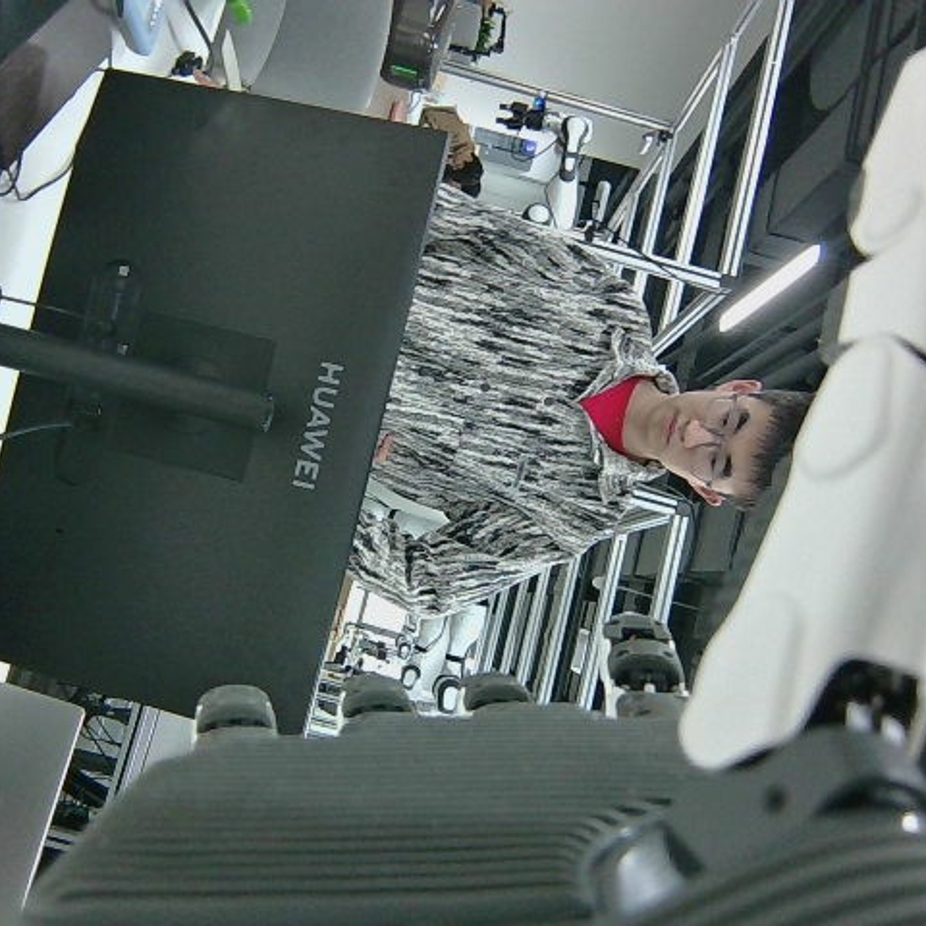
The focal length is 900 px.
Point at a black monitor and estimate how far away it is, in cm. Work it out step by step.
Position in the image: (166, 548)
Opposite edges: (127, 697), (274, 102)
Apparent size = sqrt((274 - 127)^2 + (697 - 102)^2) = 613 px
True size: about 52.3 cm
Depth = focal length * true size / apparent size = 900 * 52.3 / 613 = 76.8 cm
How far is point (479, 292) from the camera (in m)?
1.333
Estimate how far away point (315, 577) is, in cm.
74.1
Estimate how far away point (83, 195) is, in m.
0.777
